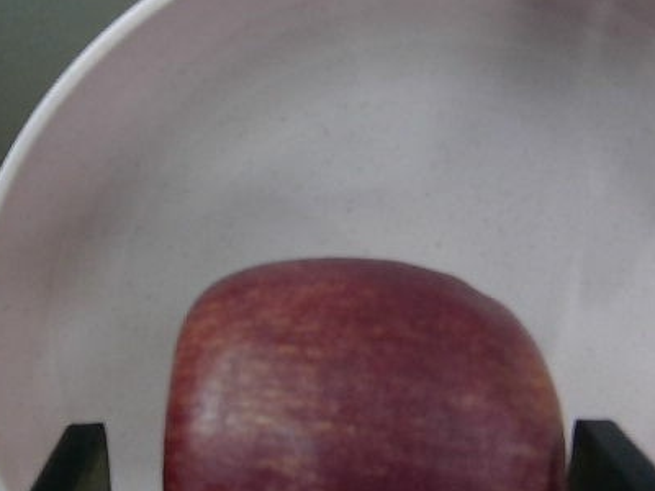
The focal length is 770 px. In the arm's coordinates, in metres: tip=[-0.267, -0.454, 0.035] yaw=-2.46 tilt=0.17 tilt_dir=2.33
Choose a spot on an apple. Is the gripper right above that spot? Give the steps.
Apple: pixel (362, 454)
Going straight down, the gripper lands at: (337, 441)
Offset right in the image ≈ 0.001 m
Offset up in the image ≈ 0.026 m
Image right, in the arm's axes = (cos(yaw), sin(yaw)) = (cos(-2.46), sin(-2.46)) = (-0.777, -0.630)
Image up, in the arm's axes = (-sin(yaw), cos(yaw)) = (0.630, -0.777)
Move = offset right * image right + offset up * image up = 0.001 * (-0.777, -0.630) + 0.026 * (0.630, -0.777) = (0.016, -0.021) m
New position = tip + move = (-0.267, -0.454) + (0.016, -0.021) = (-0.251, -0.475) m
Length of the move = sqrt(0.016^2 + (-0.021)^2) = 0.026 m
Lined up (within 0.02 m)? 0.026 >= 0.02, so no
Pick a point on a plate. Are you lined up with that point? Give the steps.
Plate: pixel (400, 79)
Going straight down, the gripper lands at: (337, 441)
Offset right in the image ≈ 0.014 m
Offset up in the image ≈ 0.070 m
Image right, in the arm's axes = (cos(yaw), sin(yaw)) = (cos(-2.46), sin(-2.46)) = (-0.777, -0.630)
Image up, in the arm's axes = (-sin(yaw), cos(yaw)) = (0.630, -0.777)
Move = offset right * image right + offset up * image up = 0.014 * (-0.777, -0.630) + 0.070 * (0.630, -0.777) = (0.033, -0.063) m
New position = tip + move = (-0.267, -0.454) + (0.033, -0.063) = (-0.234, -0.517) m
Length of the move = sqrt(0.033^2 + (-0.063)^2) = 0.071 m
Lined up (within 0.02 m)? 0.071 >= 0.02, so no
